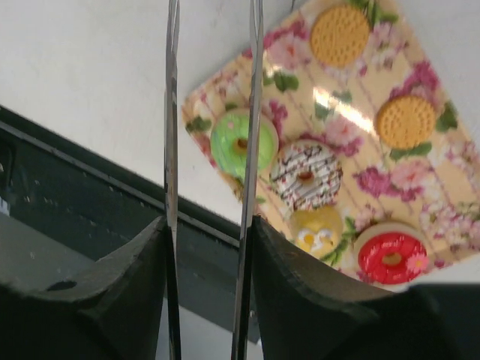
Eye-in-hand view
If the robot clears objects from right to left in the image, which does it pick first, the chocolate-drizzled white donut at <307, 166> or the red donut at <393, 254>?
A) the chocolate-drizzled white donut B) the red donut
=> B
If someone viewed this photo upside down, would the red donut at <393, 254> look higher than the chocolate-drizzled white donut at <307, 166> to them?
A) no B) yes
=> B
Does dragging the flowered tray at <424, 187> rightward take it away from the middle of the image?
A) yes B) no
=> A
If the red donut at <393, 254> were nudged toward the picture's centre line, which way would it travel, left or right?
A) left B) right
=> A
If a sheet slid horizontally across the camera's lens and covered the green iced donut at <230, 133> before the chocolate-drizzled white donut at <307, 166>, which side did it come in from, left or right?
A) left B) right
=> A
